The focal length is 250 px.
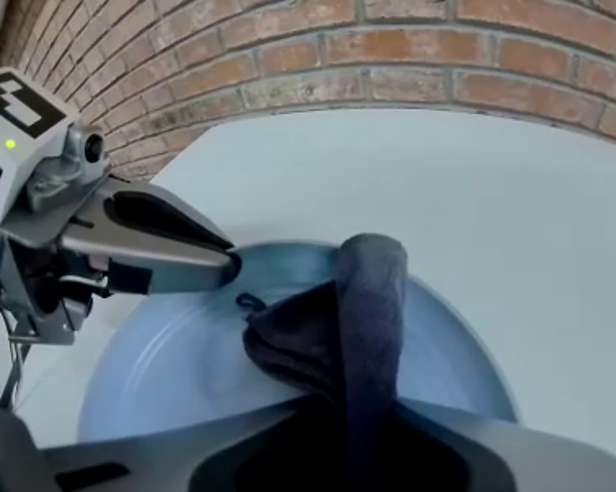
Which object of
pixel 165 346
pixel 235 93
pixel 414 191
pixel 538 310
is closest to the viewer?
pixel 538 310

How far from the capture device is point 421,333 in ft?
0.37

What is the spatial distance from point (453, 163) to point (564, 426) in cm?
25.2

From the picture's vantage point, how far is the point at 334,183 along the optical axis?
0.26 m

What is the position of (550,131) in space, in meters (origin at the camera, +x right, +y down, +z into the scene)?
(0.341, -0.185, 0.242)

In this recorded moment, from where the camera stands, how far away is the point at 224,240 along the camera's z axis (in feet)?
0.56

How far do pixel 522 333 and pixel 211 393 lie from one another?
20.2 centimetres

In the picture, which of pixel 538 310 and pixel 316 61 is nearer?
pixel 538 310

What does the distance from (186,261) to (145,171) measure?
2.649ft

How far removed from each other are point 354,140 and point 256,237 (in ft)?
0.61

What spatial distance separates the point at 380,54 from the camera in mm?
308

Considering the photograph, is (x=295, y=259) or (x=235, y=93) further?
(x=235, y=93)

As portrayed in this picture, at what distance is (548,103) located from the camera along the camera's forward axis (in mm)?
232

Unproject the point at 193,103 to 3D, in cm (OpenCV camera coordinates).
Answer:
(-25.7, -31.1, 49.9)

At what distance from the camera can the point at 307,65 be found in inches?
14.35

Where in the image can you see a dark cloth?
(323, 318)

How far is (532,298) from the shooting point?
4.67 inches

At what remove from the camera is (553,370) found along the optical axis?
8.7 centimetres
